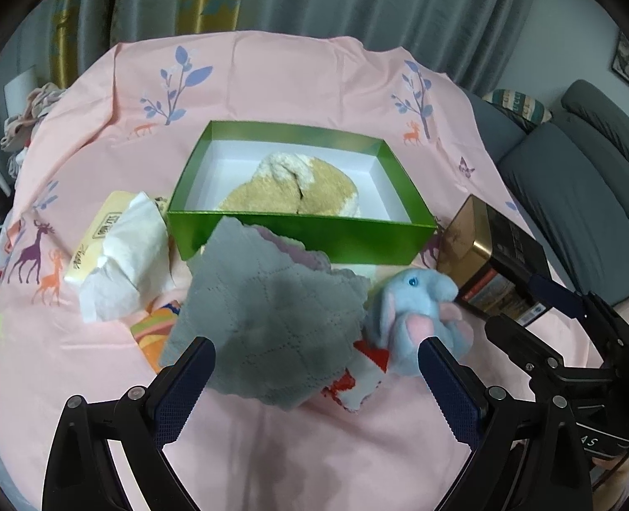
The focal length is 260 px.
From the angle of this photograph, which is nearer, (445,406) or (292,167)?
(445,406)

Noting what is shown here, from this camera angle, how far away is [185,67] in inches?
15.03

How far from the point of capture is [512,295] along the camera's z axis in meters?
0.224

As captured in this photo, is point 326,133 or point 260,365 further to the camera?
point 326,133

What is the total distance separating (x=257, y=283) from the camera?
185 mm

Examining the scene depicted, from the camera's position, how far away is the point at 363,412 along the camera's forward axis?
0.183 m

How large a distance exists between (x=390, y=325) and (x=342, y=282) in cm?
5.3

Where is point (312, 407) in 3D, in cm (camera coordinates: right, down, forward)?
(-0.2, 12.2, 18.0)

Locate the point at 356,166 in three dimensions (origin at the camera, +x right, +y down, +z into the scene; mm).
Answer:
(69, -149, 405)

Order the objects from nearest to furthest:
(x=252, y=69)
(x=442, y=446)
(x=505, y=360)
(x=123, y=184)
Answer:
(x=442, y=446) < (x=505, y=360) < (x=123, y=184) < (x=252, y=69)

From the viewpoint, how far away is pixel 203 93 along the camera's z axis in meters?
0.424

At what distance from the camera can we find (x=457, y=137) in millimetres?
551

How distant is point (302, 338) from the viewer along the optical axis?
6.63 inches

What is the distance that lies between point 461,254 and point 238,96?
0.506m

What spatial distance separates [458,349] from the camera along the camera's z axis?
0.185 m

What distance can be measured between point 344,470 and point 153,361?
0.170m

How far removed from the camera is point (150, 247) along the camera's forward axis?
195 millimetres

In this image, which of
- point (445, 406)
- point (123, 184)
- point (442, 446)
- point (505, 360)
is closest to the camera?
point (445, 406)

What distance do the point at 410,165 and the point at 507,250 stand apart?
313 millimetres

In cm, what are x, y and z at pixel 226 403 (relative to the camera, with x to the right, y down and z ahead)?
(-7.0, 11.6, 17.0)

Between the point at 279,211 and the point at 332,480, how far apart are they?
10.36 inches

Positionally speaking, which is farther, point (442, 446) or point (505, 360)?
point (505, 360)

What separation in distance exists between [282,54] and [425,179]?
0.412 metres
